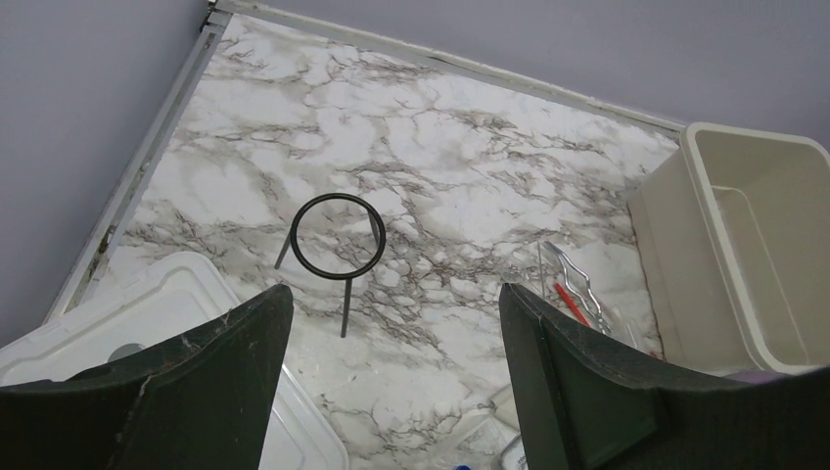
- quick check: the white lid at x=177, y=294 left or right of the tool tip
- left
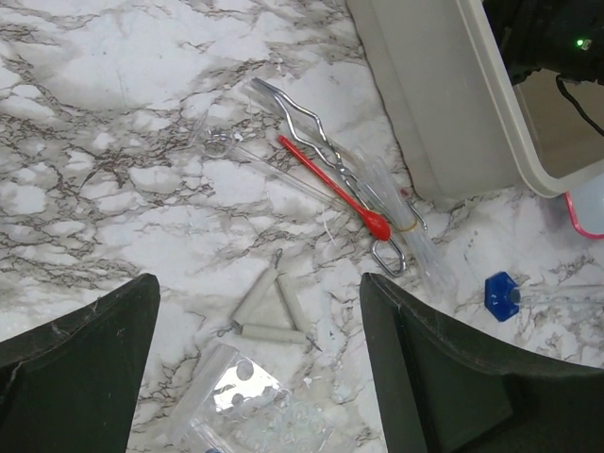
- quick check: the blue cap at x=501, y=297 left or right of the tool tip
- right
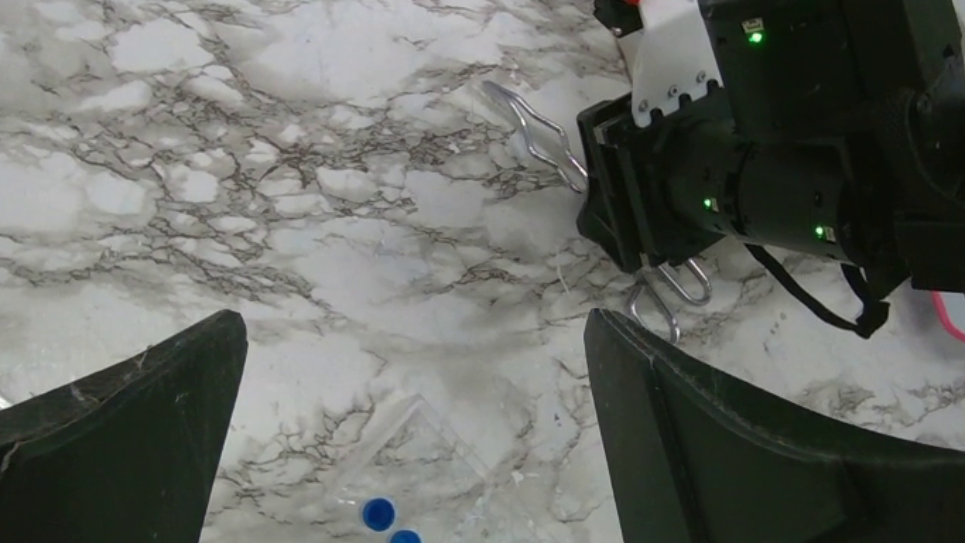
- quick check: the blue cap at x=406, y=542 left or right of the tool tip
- left
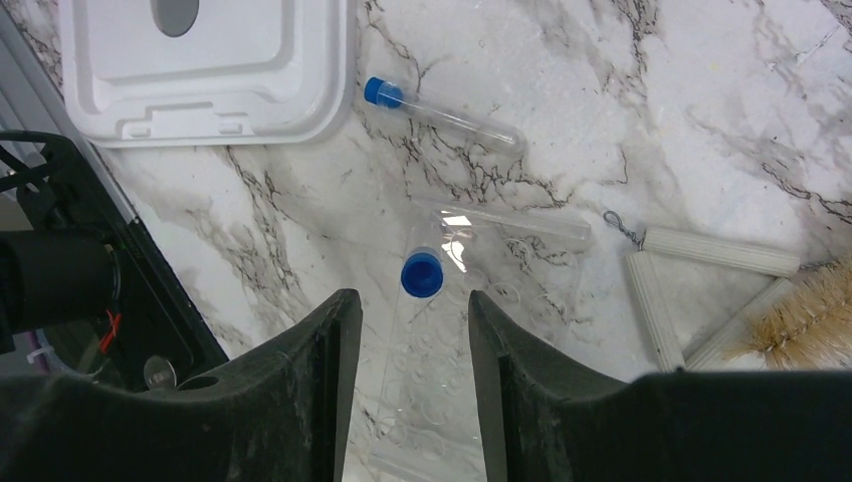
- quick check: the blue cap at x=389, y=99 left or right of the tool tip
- left
